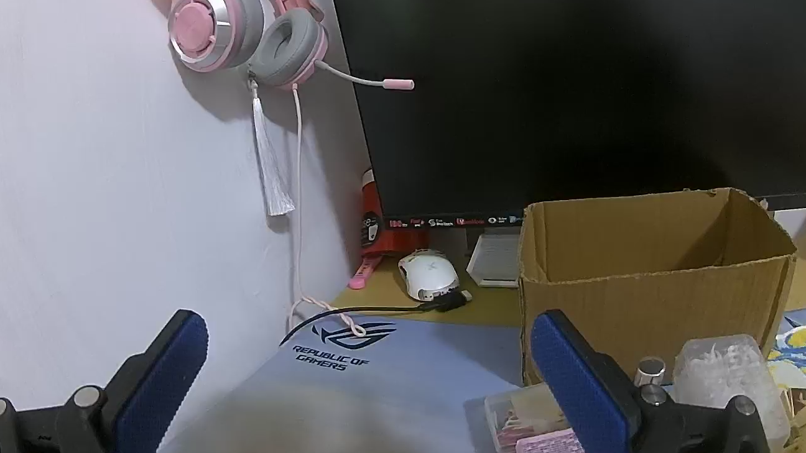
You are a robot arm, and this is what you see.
**A cursor meant for the white mouse was placed on the dark monitor by mistake. Which direction, as seen in this photo, corrects it: right or left?**
Left

**Measured horizontally, which side edge of the photo is a longer distance from the cardboard box at pixel 625,289: left or right?**
Left

**If depth is the z coordinate along the optical axis, pointing away from the lens, is the depth of the dark monitor higher than that of the white mouse?**
No

**Suppose the picture is spun 180°: on which side of the dark monitor does the white mouse land, left or right?**
Right

